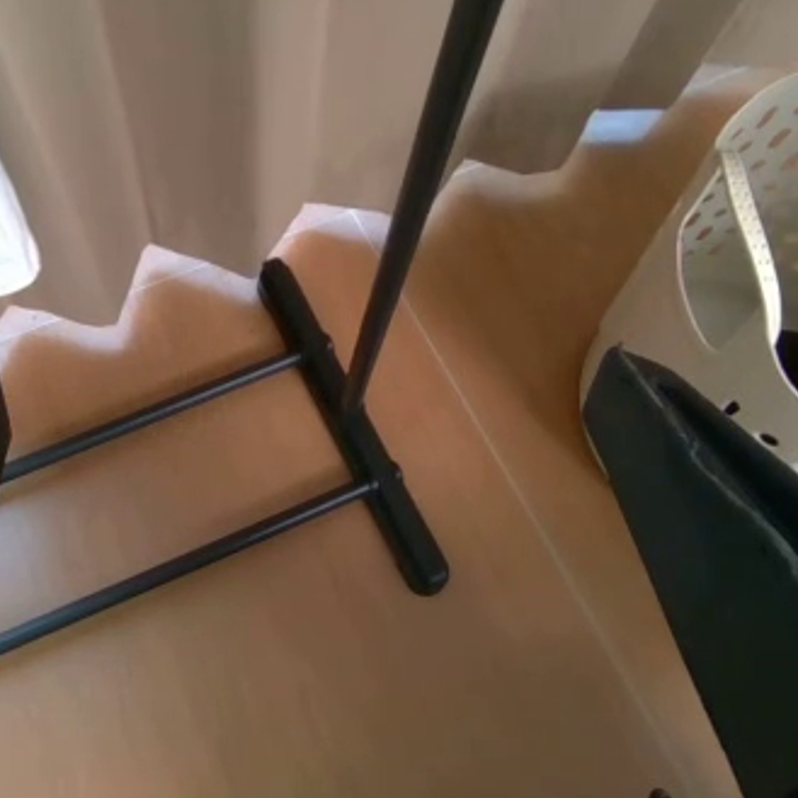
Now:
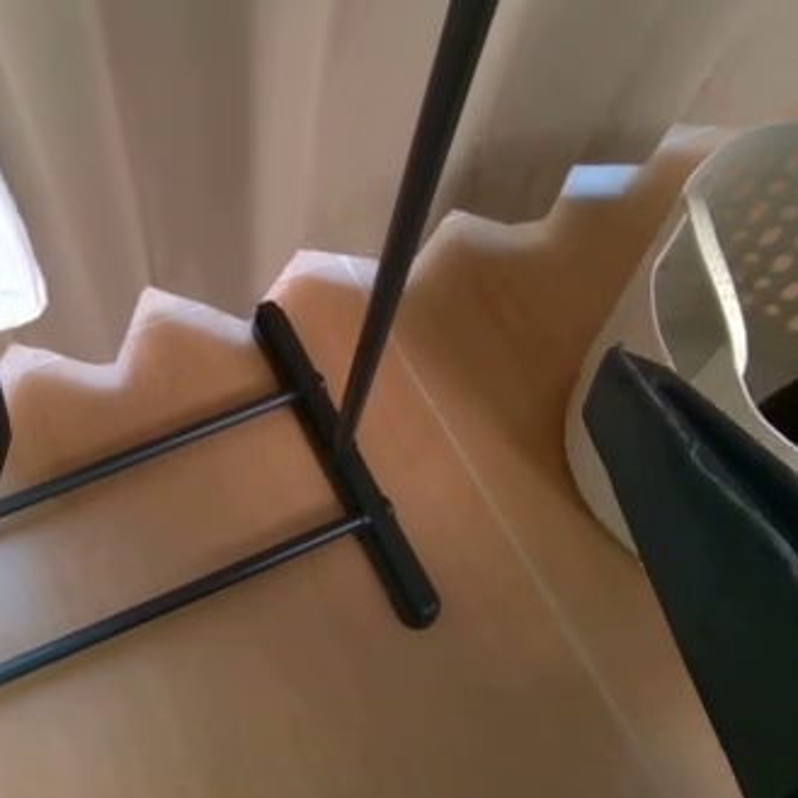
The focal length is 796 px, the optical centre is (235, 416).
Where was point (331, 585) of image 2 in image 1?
[338, 552]
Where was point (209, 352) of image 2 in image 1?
[214, 312]
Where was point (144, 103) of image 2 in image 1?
[141, 51]
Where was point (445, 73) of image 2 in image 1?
[464, 21]
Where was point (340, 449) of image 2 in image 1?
[348, 413]
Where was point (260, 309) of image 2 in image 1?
[266, 267]
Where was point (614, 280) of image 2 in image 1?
[635, 233]
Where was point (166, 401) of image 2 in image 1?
[169, 363]
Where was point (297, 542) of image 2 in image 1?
[303, 508]
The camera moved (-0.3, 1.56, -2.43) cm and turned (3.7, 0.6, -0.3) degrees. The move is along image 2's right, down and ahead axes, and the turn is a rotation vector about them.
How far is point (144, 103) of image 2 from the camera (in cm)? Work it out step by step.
Match in image 1: (141, 51)
Lens distortion: small
With the camera's turn undone = (141, 51) rotated by (-3.7, -0.6, 0.3) degrees = (137, 111)
Disparity in y = 111 - 103 = 8 px, too small to triangulate
Depth by eye ≈ 69.4 cm
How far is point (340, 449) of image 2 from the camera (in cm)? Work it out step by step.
Match in image 1: (348, 413)
Lens distortion: small
With the camera's turn undone = (348, 413) rotated by (-3.7, -0.6, 0.3) degrees = (340, 465)
Disparity in y = 465 - 449 = 16 px
Pixels from centre = 465 - 416 = 49 px
Depth = (focal length · move down - pixels from centre · move ahead) / disparity = (796 · 1.56 - 49 · (-2.43)) / 16 = (1241.76 - (-119.07)) / 16 = 1360.83 / 16 = 85.1 cm
